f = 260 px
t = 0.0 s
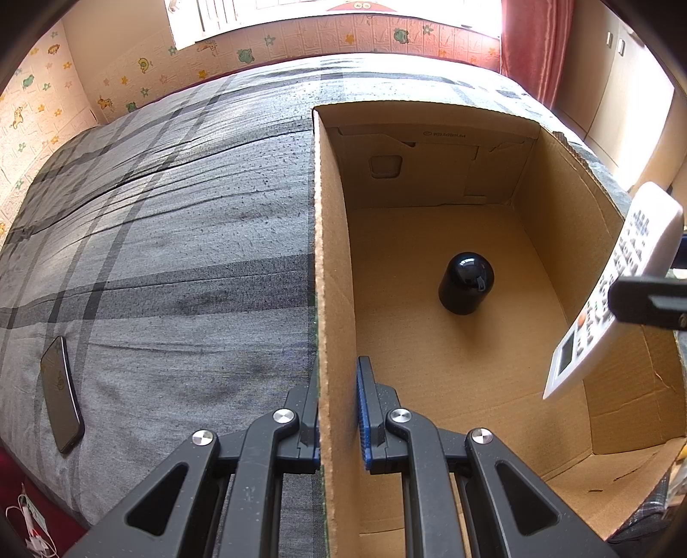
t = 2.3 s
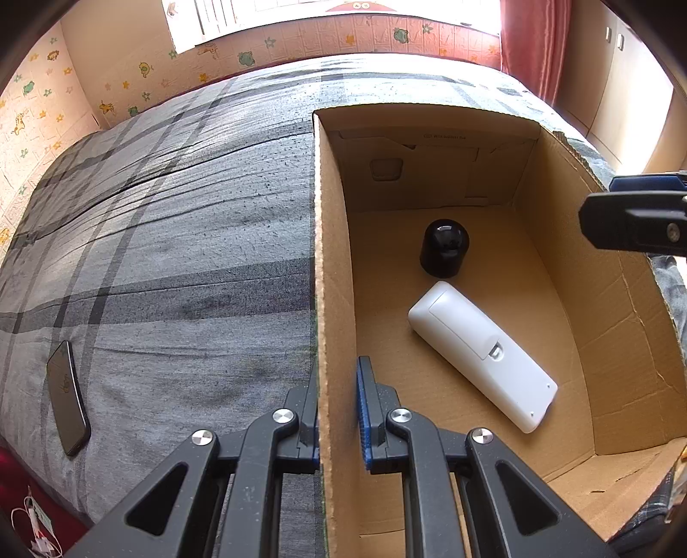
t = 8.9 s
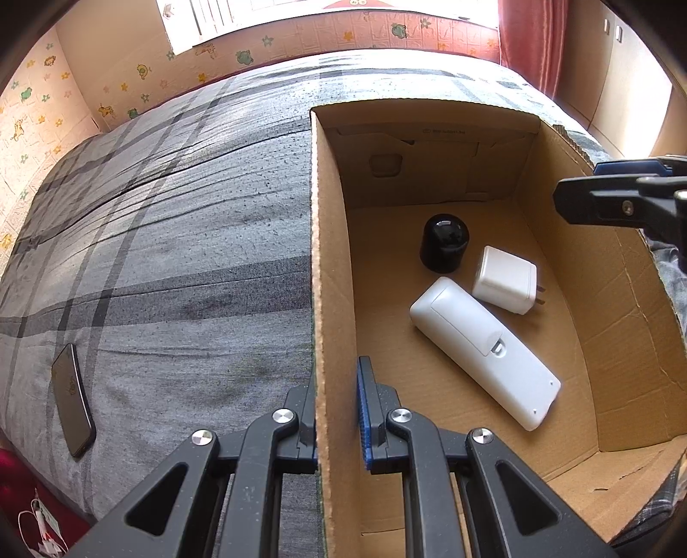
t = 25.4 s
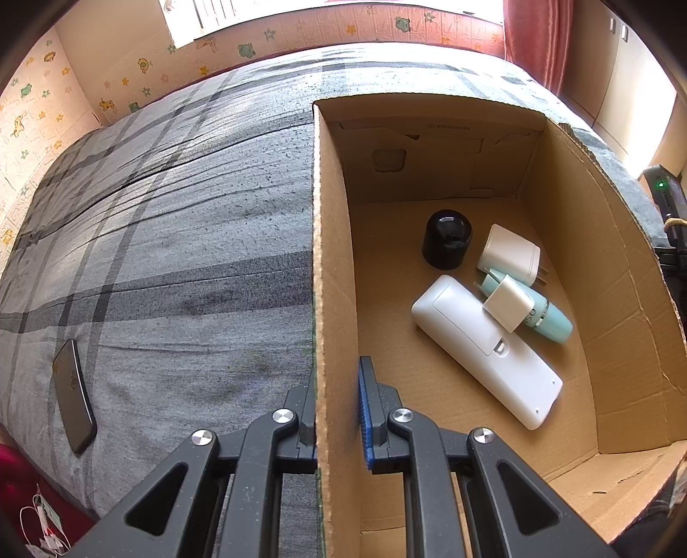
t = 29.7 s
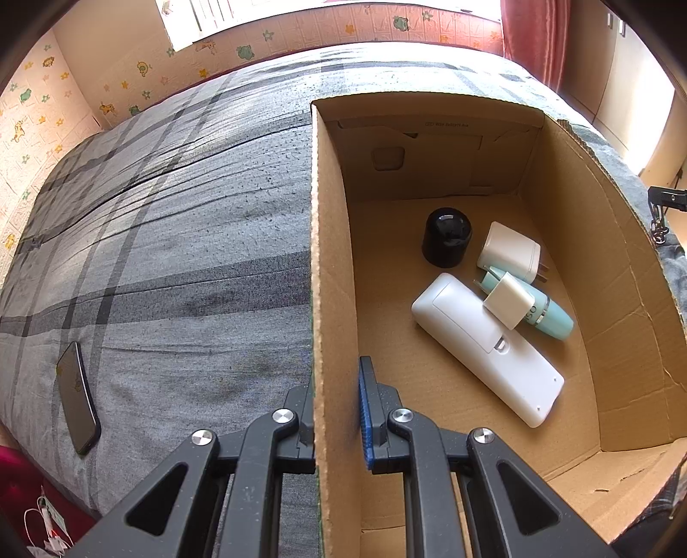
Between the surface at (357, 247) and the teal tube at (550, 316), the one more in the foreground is the teal tube at (550, 316).
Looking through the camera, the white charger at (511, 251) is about 17.6 centimeters away.
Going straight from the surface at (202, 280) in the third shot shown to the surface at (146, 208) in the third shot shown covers 23.0 centimeters.
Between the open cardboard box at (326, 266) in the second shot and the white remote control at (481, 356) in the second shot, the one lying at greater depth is the white remote control.
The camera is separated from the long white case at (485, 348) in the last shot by 15.4 centimeters.
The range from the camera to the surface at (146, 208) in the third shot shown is 32.3 centimeters.
